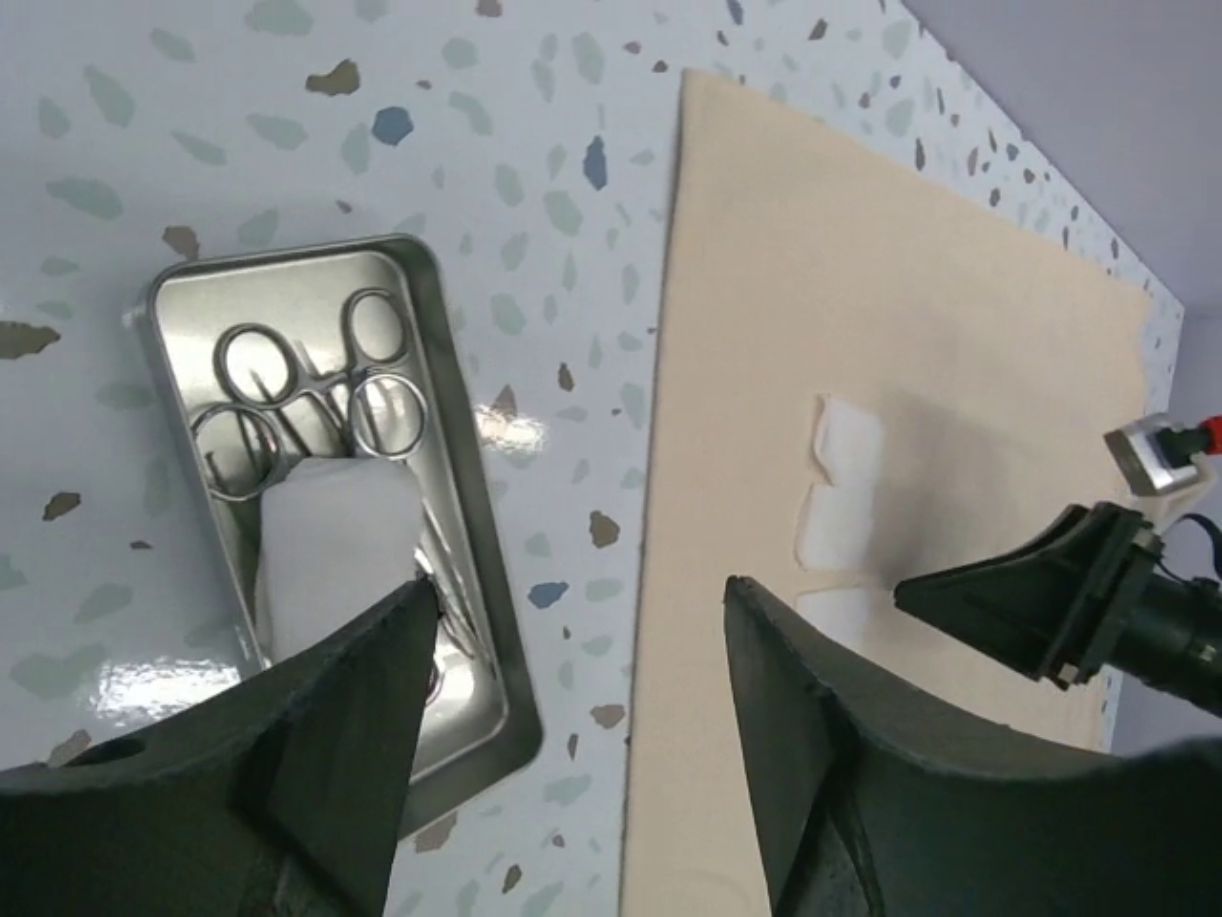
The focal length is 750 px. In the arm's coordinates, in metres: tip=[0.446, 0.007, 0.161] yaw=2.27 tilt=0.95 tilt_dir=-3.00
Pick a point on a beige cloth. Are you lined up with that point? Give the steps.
Beige cloth: pixel (829, 272)
Spot straight below the gripper: (373, 514)
Offset right in the image: about 0.265 m
Offset up in the image: about 0.112 m
Image right, in the arm's axes = (cos(yaw), sin(yaw)) = (cos(2.27), sin(2.27)) = (-0.644, 0.765)
Image up, in the arm's axes = (-sin(yaw), cos(yaw)) = (-0.765, -0.644)
Move = offset right * image right + offset up * image up = 0.265 * (-0.644, 0.765) + 0.112 * (-0.765, -0.644) = (-0.256, 0.131) m
Goal = tip + move = (0.446, 0.007) + (-0.256, 0.131) = (0.190, 0.138) m
Length of the move = sqrt((-0.256)^2 + 0.131^2) = 0.288 m
Lined up (within 0.02 m)? 0.288 >= 0.02, so no
